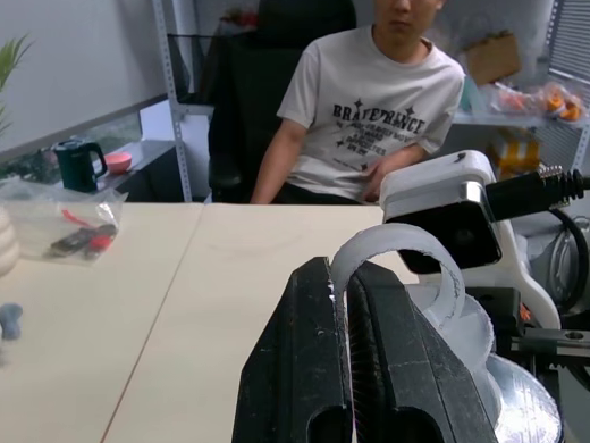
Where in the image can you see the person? (387, 89)
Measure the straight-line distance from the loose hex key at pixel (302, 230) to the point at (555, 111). Not found.
